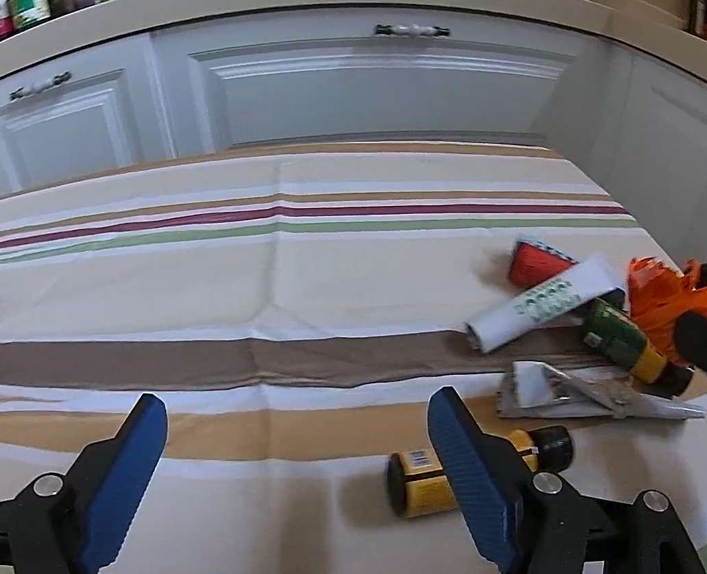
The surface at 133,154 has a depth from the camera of 60.6 cm.
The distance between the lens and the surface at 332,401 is 17.3 cm.
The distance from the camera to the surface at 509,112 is 68.1 cm.
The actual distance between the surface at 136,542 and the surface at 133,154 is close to 65.1 cm.
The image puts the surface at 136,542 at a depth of 11.7 cm.
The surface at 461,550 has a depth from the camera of 12.4 cm.
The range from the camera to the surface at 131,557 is 11.3 cm.
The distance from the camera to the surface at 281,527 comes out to 13.0 cm.
